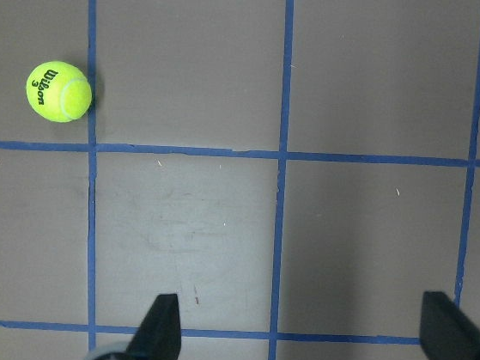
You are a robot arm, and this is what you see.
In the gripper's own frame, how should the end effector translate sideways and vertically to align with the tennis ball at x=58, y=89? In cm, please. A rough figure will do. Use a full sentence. The alignment correction needed for the tennis ball at x=58, y=89 in the gripper frame is 25 cm left and 10 cm up.
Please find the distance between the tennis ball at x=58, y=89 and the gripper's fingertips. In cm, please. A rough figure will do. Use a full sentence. From the fingertips, the distance to the tennis ball at x=58, y=89 comes to 41 cm.
